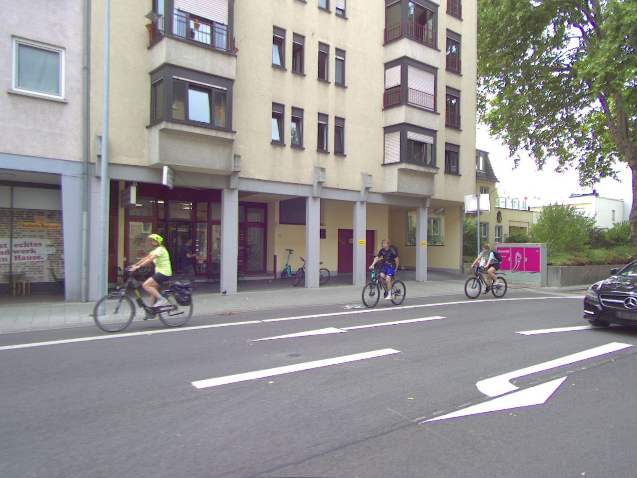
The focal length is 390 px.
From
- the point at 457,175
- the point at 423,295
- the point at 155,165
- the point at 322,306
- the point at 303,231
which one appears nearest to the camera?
the point at 322,306

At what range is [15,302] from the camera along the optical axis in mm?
9408

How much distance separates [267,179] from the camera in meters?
13.8

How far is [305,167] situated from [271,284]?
14.2 feet

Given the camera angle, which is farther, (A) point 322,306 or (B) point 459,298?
(B) point 459,298

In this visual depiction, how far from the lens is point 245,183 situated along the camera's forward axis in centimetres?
1330

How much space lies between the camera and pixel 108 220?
532 inches

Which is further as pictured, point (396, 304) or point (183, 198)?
point (183, 198)

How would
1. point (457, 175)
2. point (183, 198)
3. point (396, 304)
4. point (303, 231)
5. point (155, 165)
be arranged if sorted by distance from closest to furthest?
1. point (396, 304)
2. point (155, 165)
3. point (183, 198)
4. point (303, 231)
5. point (457, 175)

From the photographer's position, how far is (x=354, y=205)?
16.1m

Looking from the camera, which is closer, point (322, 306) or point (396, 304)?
point (322, 306)

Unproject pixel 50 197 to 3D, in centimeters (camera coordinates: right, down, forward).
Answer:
(-887, -132, 1259)

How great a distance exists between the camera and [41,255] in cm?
1245

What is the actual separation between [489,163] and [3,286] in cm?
3965

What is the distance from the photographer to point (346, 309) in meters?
9.53

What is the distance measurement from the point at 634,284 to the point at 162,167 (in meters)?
11.0

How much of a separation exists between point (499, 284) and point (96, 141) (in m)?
13.0

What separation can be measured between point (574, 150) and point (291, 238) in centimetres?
2914

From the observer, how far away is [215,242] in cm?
1582

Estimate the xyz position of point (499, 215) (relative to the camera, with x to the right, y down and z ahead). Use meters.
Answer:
(18.41, -2.32, 40.93)

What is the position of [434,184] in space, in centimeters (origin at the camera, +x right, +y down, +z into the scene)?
(549, -247, 1884)

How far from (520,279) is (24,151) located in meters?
19.0

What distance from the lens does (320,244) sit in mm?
18080
